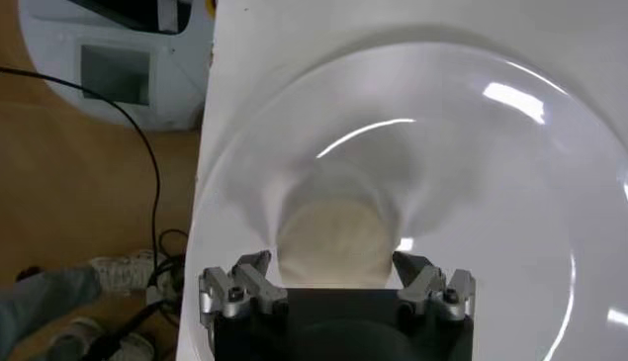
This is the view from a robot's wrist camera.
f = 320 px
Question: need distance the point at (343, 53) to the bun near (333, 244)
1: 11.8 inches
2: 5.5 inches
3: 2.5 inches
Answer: 2

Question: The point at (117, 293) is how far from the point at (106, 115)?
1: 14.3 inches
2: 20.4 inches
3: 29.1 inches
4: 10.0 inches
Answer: 2

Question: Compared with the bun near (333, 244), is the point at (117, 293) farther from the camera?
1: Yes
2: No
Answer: 1

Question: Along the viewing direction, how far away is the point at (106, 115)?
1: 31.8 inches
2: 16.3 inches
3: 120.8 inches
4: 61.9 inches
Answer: 1

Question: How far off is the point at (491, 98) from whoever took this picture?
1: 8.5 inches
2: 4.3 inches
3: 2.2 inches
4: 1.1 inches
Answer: 1

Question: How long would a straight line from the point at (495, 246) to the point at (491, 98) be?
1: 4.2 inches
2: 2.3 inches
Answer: 1

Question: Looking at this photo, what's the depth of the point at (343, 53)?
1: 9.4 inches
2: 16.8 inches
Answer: 1

